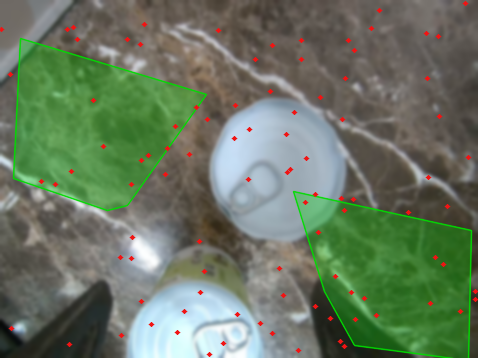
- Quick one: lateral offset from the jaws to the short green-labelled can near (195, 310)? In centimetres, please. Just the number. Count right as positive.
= -0.7
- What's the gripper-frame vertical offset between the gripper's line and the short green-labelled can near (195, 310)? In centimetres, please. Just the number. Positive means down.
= 2.3
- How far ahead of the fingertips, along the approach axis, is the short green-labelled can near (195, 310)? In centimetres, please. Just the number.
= 0.8
